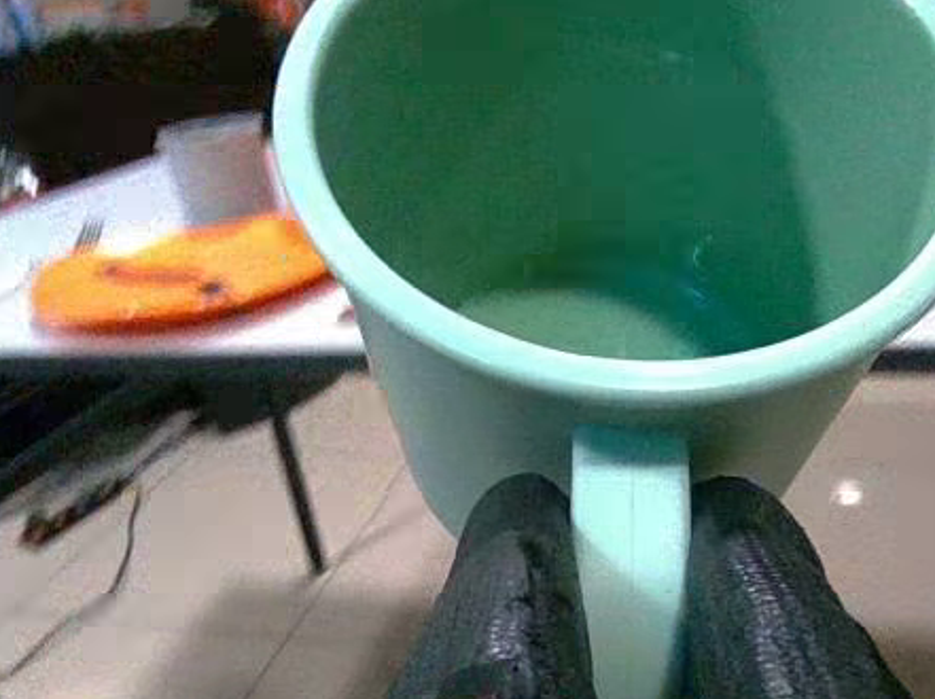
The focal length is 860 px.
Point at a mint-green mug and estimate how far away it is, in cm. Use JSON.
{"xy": [630, 198], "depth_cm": 15.7}
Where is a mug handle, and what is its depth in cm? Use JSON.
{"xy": [630, 473], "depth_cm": 8.3}
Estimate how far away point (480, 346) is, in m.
0.080
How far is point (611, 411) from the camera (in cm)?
8.1
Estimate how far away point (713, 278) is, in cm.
16.1
